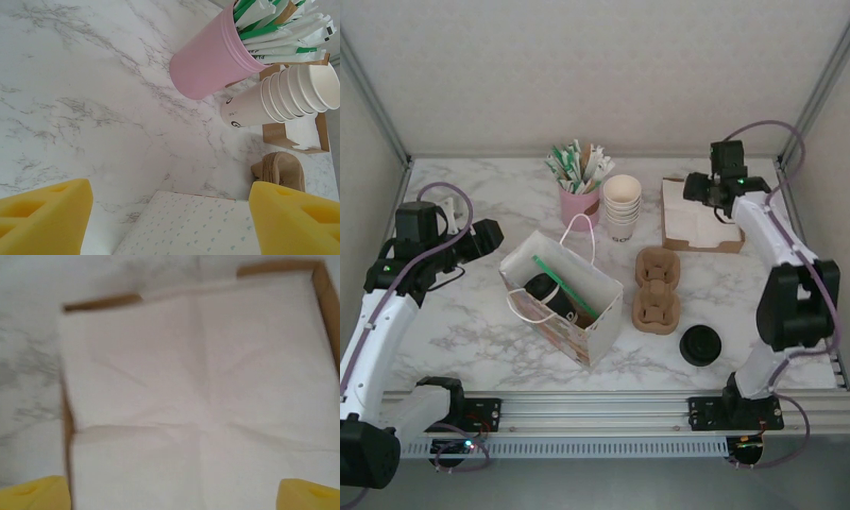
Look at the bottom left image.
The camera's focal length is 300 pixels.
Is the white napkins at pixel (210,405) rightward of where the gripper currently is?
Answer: Yes.
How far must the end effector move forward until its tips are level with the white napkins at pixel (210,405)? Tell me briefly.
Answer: Estimated 0.122 m.
